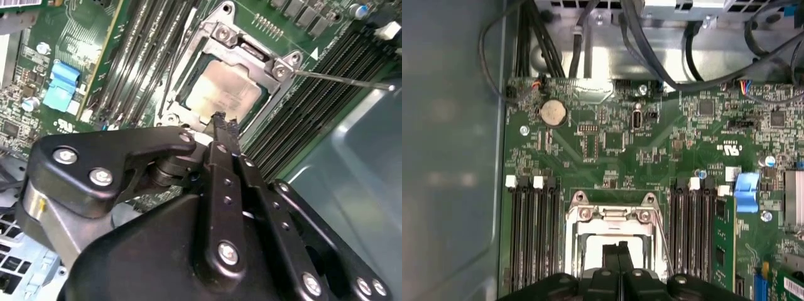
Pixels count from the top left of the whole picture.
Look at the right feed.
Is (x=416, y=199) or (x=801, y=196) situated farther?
(x=801, y=196)

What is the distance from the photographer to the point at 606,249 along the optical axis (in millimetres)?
146

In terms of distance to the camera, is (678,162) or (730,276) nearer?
(730,276)

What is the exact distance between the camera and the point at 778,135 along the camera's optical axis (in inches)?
7.83

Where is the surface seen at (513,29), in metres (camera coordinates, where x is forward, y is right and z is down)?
(0.213, -0.076, -0.106)

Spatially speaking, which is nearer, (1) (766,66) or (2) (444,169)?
(2) (444,169)

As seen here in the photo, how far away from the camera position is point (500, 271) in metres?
0.195

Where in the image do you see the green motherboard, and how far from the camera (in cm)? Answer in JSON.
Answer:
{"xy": [609, 143], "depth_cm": 20.0}

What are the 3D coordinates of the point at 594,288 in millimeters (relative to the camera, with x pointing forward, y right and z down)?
(93, -3, 51)

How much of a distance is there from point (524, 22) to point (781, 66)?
0.720 feet

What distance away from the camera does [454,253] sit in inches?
5.58

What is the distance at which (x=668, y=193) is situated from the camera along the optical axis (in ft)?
0.647

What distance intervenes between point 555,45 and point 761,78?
18.2cm

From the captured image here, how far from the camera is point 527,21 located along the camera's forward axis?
218mm

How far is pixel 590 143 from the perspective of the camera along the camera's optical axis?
0.200 metres

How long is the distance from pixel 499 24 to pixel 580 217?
0.524ft

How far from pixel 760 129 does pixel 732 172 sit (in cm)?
4.2

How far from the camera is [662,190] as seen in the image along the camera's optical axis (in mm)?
197
